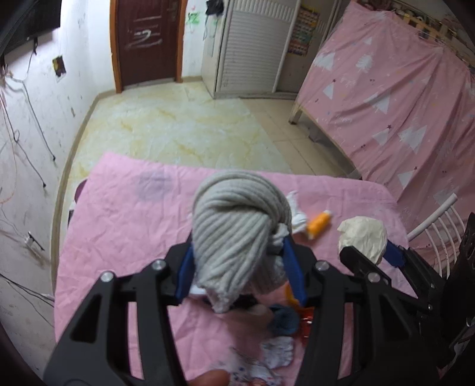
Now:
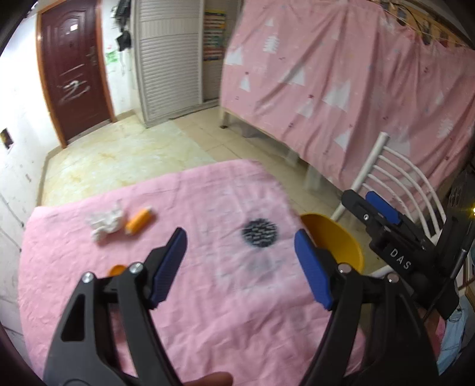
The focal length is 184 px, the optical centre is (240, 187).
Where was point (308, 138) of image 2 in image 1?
[375, 164]
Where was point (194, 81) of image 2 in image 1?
[273, 68]
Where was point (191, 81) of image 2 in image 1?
[271, 68]
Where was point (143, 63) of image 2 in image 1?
[229, 35]
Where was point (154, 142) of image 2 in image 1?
[220, 116]
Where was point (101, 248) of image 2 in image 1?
hidden
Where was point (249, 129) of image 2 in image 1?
[317, 134]
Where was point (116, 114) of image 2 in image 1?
[183, 76]
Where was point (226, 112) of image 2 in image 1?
[299, 110]
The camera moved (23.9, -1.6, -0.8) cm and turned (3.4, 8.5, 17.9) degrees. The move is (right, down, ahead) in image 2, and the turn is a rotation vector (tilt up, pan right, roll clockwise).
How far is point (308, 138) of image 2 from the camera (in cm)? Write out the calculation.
Same point in image 1: (375, 164)
Lens distortion: too large to triangulate
Estimated depth ≈ 120.0 cm
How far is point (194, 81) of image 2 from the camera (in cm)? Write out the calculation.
Same point in image 1: (273, 68)
Lens distortion: too large to triangulate
Estimated depth ≈ 185.8 cm
